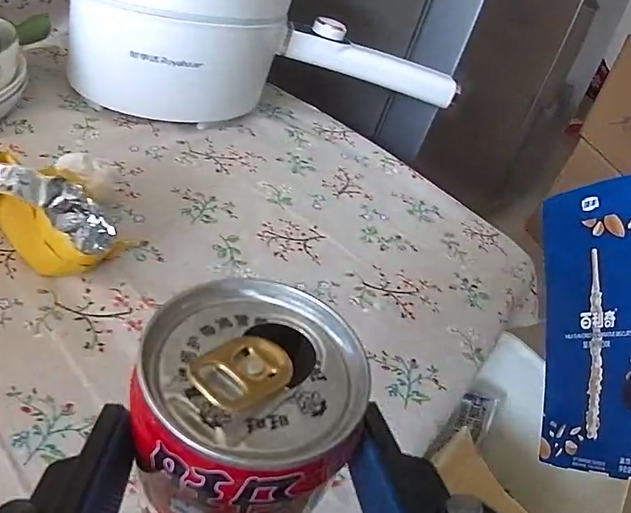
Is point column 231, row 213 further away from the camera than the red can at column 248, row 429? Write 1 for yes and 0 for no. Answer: 1
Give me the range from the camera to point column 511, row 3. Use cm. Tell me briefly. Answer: From where the picture was taken, point column 511, row 3 is about 57 centimetres away.
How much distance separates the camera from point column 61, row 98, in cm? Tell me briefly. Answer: The distance from the camera to point column 61, row 98 is 44 centimetres.
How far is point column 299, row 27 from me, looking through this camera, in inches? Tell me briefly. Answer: Point column 299, row 27 sits 19 inches from the camera.
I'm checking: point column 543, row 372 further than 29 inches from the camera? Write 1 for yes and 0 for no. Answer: 0
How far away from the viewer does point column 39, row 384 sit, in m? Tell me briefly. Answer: The range from the camera to point column 39, row 384 is 0.23 metres.
